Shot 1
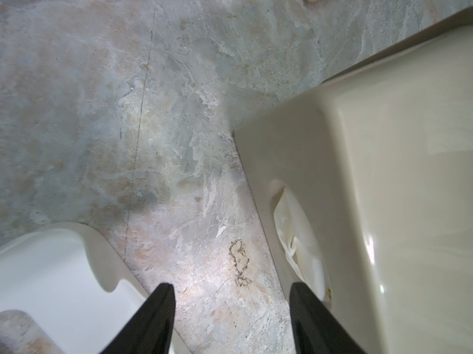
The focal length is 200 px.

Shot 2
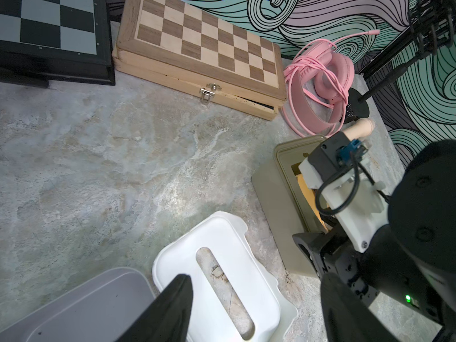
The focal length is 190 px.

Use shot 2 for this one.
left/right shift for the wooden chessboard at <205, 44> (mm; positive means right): -88
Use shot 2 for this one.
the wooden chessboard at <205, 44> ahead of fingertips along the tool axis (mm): 334
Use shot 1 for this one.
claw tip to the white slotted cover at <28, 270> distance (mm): 126
